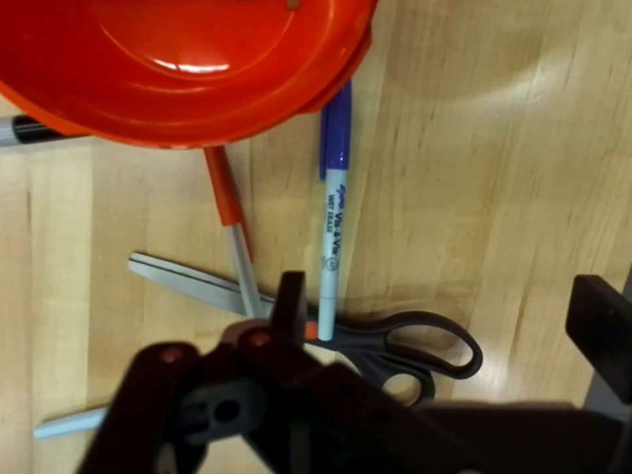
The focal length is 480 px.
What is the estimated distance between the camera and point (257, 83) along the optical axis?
21.2 centimetres

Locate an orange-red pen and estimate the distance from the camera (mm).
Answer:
(224, 190), 240 mm

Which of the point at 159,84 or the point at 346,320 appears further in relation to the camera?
the point at 346,320

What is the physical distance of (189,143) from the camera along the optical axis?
0.167m

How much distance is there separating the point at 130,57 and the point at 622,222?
0.920ft

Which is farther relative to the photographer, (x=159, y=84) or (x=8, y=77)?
(x=159, y=84)

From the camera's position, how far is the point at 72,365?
268mm

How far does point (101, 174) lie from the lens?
24.1cm

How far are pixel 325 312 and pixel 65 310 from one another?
13.4 centimetres

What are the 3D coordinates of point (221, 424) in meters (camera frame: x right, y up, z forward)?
(-0.022, -0.043, 0.114)

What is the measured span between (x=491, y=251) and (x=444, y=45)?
4.60 inches

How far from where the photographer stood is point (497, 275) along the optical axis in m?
0.279

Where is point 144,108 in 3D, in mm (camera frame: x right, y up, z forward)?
(-61, 46, 178)

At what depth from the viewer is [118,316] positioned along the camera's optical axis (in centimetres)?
26.3

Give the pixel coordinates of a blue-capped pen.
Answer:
[332,216]

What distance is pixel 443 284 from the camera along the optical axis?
277 millimetres

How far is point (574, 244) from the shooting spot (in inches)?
10.93

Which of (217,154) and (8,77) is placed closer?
(8,77)

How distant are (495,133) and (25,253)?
0.247 m
